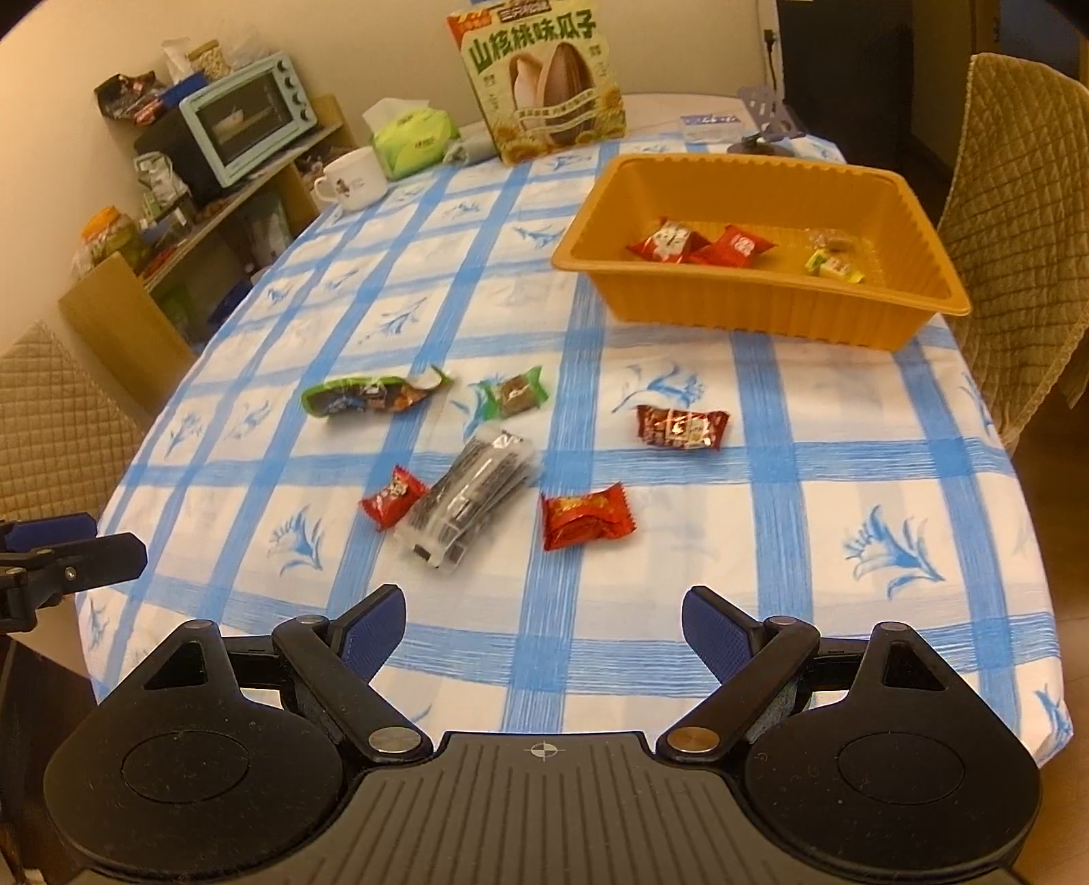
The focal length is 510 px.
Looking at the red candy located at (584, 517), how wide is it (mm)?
About 24mm, judging by the image.
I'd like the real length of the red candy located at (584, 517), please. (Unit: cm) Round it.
close to 5cm
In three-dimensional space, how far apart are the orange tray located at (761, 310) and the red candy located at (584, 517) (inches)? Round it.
Estimated: 7in.
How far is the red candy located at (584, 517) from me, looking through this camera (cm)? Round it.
It's about 26cm away.
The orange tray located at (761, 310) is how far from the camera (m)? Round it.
About 0.30m.
